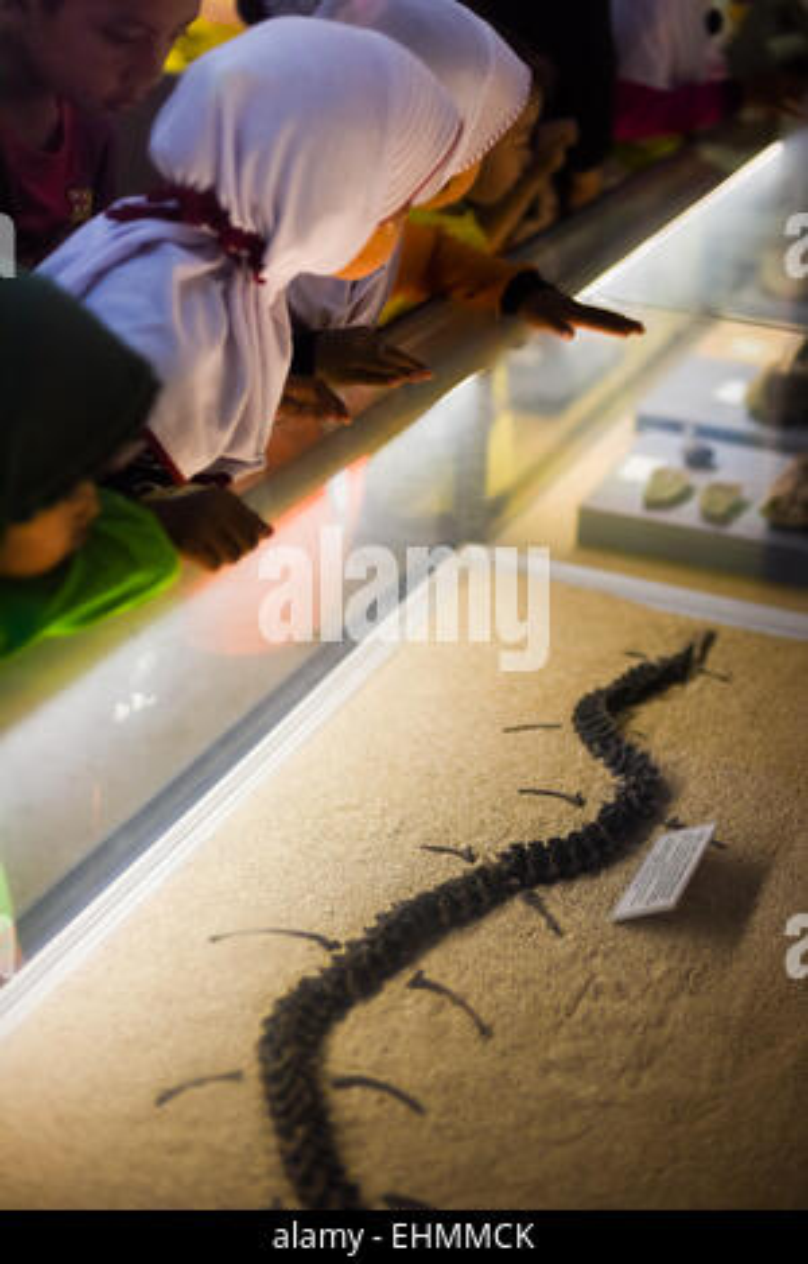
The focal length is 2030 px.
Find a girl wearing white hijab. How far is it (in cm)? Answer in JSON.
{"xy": [259, 219], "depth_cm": 189.7}
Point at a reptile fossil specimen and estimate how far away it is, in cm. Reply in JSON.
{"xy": [448, 914], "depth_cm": 229.2}
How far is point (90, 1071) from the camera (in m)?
2.063
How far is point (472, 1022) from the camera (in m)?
2.161
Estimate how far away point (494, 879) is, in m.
2.347
